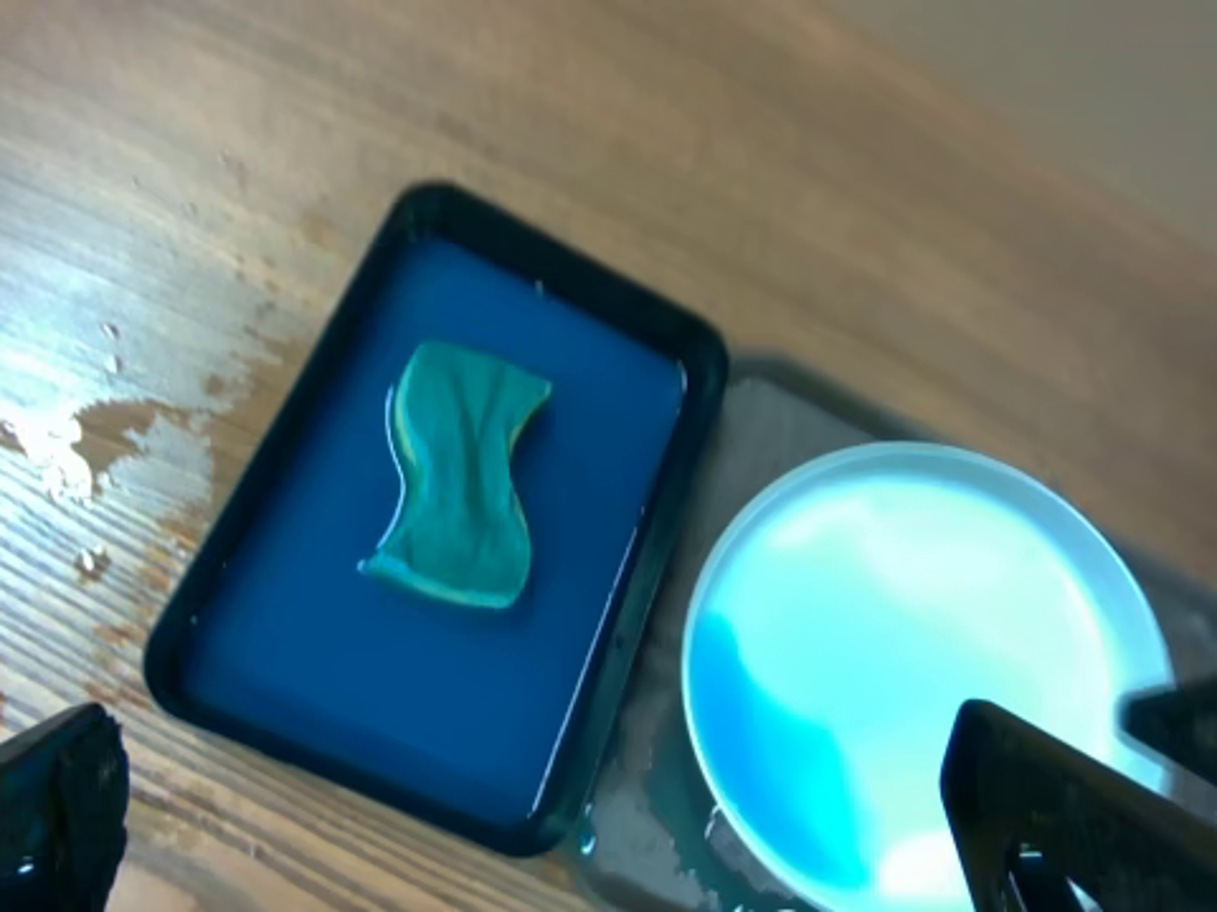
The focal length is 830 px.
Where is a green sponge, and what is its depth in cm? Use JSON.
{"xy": [465, 401], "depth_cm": 38.1}
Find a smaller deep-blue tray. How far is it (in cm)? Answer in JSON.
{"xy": [429, 700], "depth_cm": 36.7}
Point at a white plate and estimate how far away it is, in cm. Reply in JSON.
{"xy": [916, 586], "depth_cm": 32.5}
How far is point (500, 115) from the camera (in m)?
0.471
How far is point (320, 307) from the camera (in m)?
0.407
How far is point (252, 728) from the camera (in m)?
0.343
